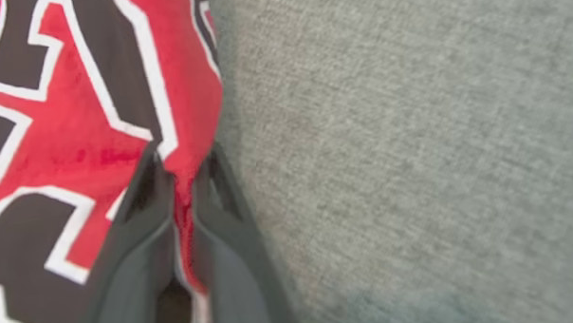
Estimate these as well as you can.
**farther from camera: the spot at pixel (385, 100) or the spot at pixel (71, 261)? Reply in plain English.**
Given the spot at pixel (385, 100) and the spot at pixel (71, 261), the farther one from the lens is the spot at pixel (385, 100).

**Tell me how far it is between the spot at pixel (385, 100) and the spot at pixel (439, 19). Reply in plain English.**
The real-world distance between the spot at pixel (385, 100) and the spot at pixel (439, 19) is approximately 22 millimetres.

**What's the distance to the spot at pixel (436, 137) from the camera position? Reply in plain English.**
Seen from the camera, the spot at pixel (436, 137) lies at a depth of 107 millimetres.

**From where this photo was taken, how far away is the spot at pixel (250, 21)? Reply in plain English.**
The z-distance from the camera to the spot at pixel (250, 21) is 118 millimetres.

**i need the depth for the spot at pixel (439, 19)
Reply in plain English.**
Relative to the camera, the spot at pixel (439, 19) sits at a depth of 113 millimetres.

